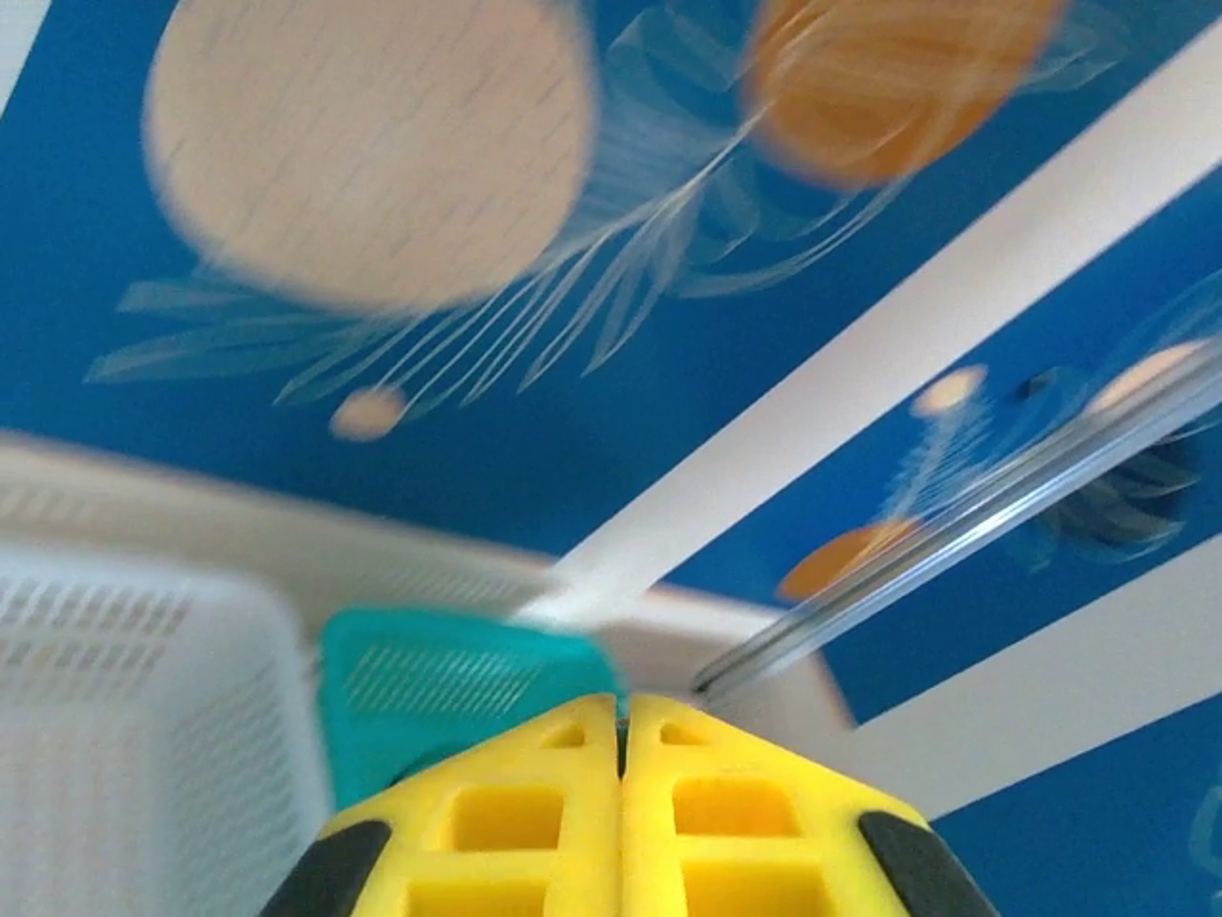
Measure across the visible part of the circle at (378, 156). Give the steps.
Real span ≈ 17.6 cm
Endpoints: (146, 156), (589, 156)
Apparent span = 589 - 146 = 443 px
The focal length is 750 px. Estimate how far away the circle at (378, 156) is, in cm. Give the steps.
Depth = focal length × real span / apparent span = 750 × 17.6 / 443 = 29.8 cm
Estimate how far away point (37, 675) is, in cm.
38.9
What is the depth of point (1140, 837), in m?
0.648
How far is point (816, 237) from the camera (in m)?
0.422
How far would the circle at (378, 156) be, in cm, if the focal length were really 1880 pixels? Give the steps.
Depth = focal length × real span / apparent span = 1880 × 17.6 / 443 = 74.7 cm
